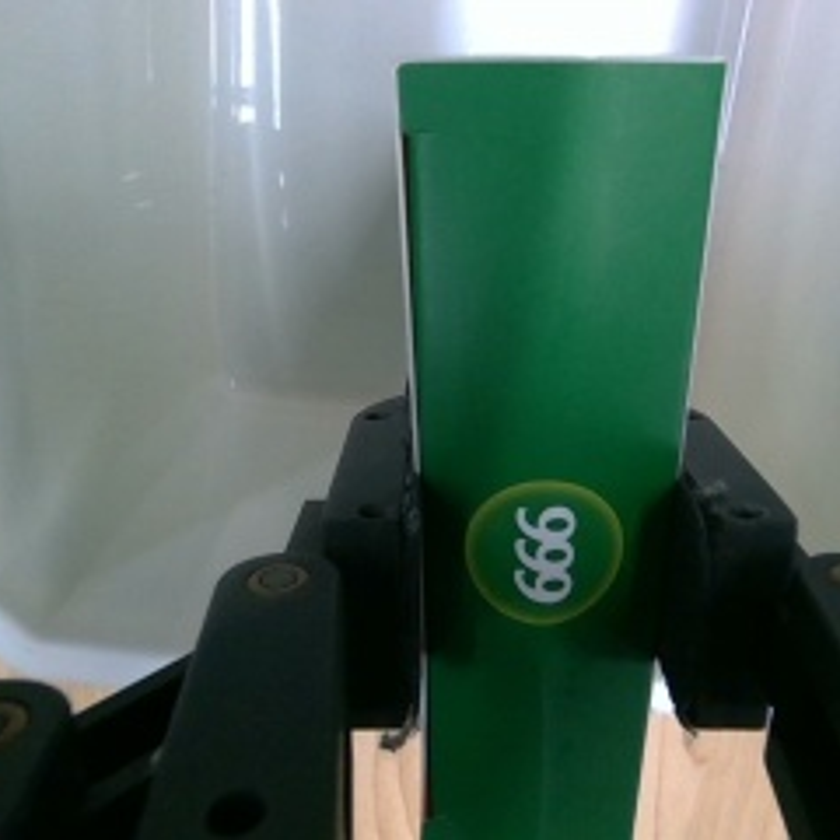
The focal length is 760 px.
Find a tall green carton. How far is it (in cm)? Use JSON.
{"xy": [554, 148], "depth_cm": 7.5}
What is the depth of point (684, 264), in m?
0.08
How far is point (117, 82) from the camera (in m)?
0.18
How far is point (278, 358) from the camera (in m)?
0.24
